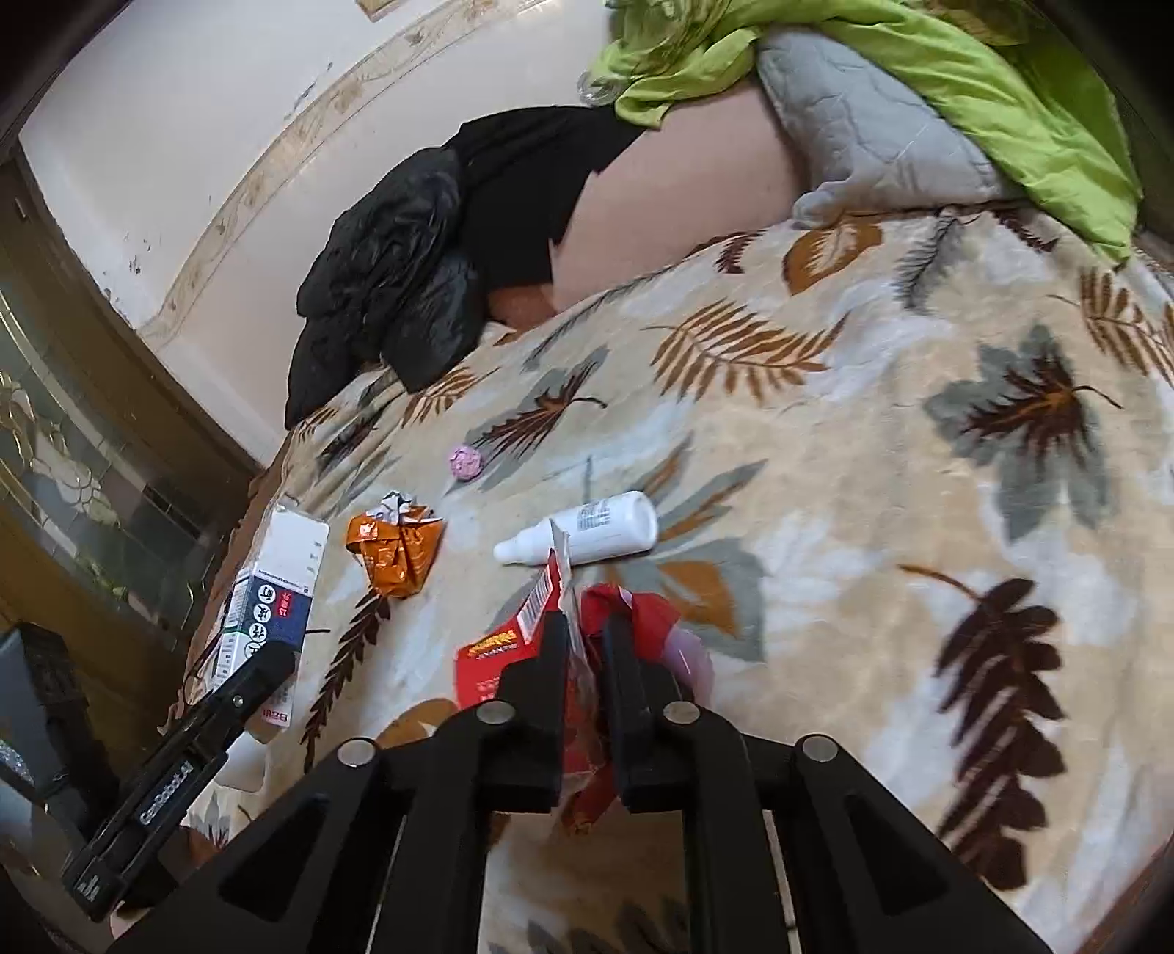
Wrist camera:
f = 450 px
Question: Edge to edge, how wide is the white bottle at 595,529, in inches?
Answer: 1.2 inches

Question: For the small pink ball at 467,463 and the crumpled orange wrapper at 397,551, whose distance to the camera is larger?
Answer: the small pink ball

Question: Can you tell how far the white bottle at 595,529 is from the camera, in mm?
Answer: 220 millimetres

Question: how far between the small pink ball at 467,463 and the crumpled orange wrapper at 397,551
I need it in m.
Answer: 0.094 metres

